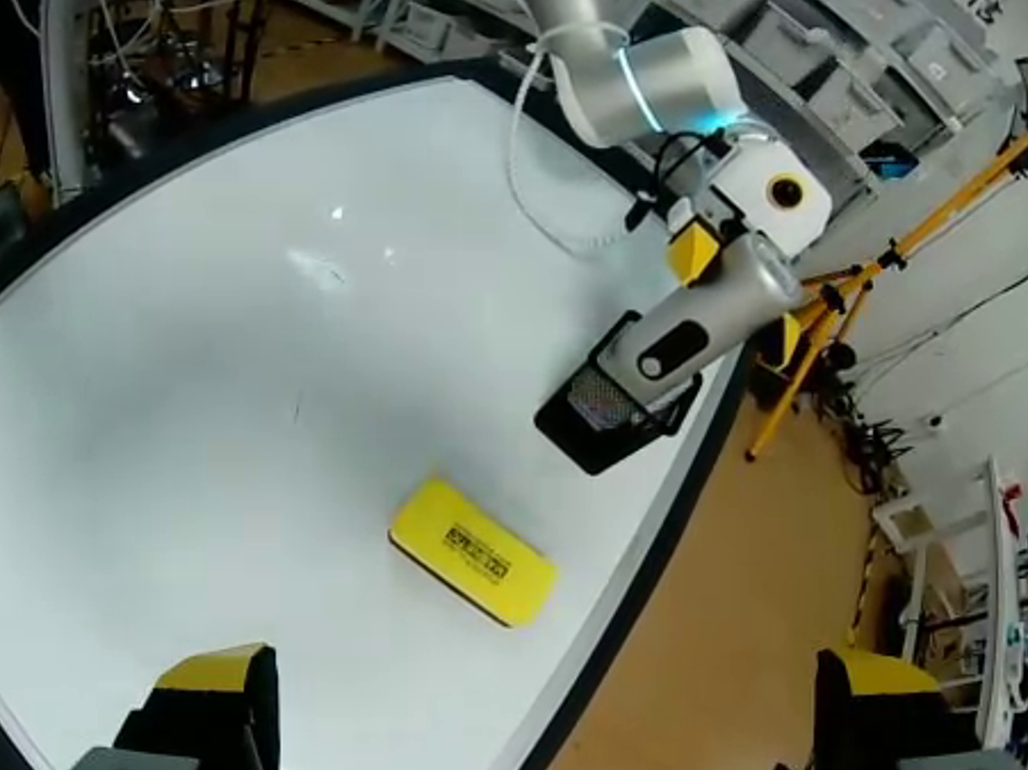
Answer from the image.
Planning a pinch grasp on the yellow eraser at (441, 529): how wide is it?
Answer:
4.9 cm
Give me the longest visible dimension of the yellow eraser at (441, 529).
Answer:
10.7 cm
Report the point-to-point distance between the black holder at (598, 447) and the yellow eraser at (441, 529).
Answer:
14.2 cm
